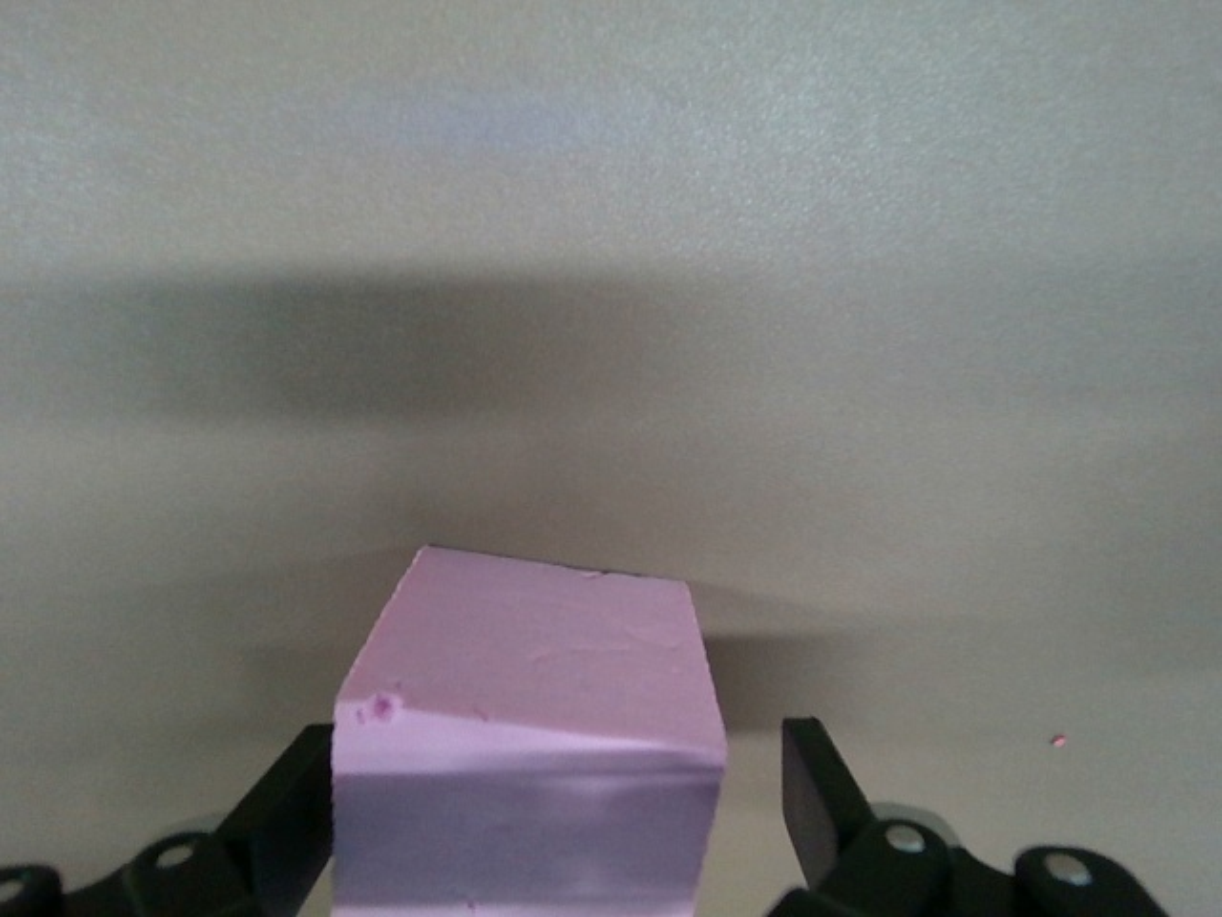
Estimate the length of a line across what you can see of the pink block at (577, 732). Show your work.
True span: about 6.0 cm
Edge pixels: (335, 732), (722, 732)
Span in pixels = 722 - 335 = 387 px
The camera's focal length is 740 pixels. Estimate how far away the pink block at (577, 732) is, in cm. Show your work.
Distance from the camera = focal length * true span / span in pixels = 740 * 6.0 / 387 = 11.5 cm
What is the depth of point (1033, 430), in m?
0.159
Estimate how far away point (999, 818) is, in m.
0.189
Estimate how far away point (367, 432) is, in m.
0.158
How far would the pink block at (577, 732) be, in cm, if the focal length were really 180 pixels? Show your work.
Distance from the camera = focal length * true span / span in pixels = 180 * 6.0 / 387 = 2.8 cm
